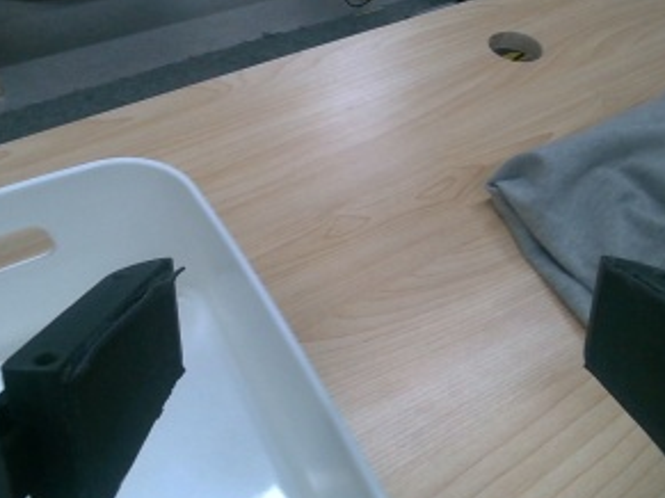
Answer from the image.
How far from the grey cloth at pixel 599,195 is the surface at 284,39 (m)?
About 1.370 m.
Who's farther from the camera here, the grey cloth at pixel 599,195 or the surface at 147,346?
I'd go with the grey cloth at pixel 599,195.
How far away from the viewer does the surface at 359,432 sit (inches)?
The camera is 9.5 in from the surface at 359,432.
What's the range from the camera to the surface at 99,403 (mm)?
Close to 68 mm.
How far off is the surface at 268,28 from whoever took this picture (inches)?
Maybe 60.0 in.
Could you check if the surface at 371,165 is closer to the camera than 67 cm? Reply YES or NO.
YES.
